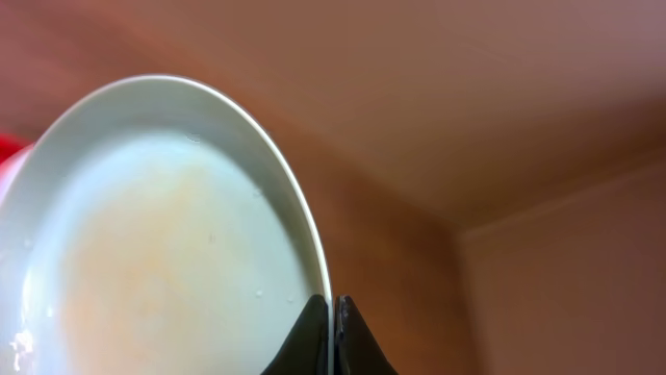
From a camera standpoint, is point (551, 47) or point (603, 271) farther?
point (603, 271)

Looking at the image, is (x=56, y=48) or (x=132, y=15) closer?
(x=56, y=48)

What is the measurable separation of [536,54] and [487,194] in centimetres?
33.6

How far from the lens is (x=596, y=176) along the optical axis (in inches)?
26.89

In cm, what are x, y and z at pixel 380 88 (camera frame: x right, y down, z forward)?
(7.7, -15.0, 51.7)

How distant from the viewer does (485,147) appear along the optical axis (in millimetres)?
615

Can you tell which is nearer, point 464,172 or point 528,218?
point 464,172

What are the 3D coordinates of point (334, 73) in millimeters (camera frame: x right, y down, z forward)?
(7, -167, 500)

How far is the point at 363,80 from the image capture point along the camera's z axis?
508mm

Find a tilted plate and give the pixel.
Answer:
(156, 240)

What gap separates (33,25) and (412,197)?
665 millimetres

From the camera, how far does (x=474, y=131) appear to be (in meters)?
0.58

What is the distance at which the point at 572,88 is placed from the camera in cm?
50.6

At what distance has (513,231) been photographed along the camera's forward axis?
79.9 centimetres

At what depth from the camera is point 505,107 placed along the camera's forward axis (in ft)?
1.78

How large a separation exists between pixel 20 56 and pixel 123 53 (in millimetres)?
105

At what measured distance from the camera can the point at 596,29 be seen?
0.43 m

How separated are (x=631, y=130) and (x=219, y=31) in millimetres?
685
